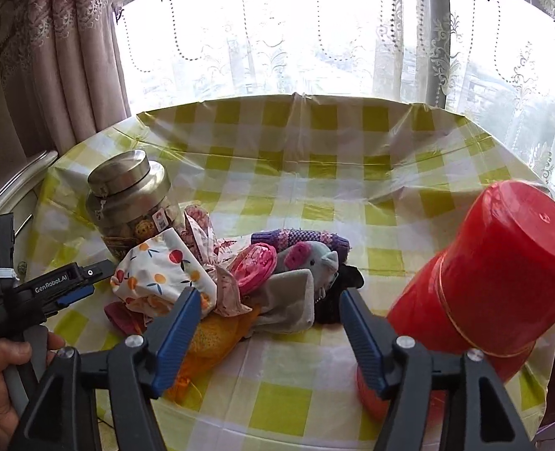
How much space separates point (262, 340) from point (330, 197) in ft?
0.967

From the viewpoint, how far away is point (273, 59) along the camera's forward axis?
50.5 centimetres

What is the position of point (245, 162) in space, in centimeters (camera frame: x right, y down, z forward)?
(-6.8, -13.4, 53.9)

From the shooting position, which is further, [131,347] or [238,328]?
[238,328]

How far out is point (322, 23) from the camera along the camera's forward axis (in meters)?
0.416

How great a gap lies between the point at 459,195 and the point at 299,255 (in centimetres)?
27.5

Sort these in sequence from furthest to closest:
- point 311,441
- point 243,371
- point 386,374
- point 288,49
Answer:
point 288,49, point 243,371, point 311,441, point 386,374

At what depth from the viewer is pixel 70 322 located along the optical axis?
0.290 meters

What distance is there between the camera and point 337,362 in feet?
0.830

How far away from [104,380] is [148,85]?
2.320 feet

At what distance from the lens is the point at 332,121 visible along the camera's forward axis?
50.1cm

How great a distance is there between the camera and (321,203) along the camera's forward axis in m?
0.471

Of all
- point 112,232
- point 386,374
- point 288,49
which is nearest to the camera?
point 386,374

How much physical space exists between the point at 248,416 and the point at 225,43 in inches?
26.55

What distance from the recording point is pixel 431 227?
14.60 inches

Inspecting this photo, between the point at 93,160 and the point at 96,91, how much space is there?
0.536 feet

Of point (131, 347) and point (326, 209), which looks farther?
point (326, 209)

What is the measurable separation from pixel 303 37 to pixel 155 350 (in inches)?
23.58

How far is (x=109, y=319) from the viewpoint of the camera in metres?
0.286

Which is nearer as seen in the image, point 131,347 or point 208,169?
point 131,347

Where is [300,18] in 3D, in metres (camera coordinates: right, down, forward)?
(0.053, -0.443, 0.419)

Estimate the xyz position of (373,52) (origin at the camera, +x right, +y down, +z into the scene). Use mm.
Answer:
(210, -371, 435)

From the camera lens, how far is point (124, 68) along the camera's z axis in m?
0.492
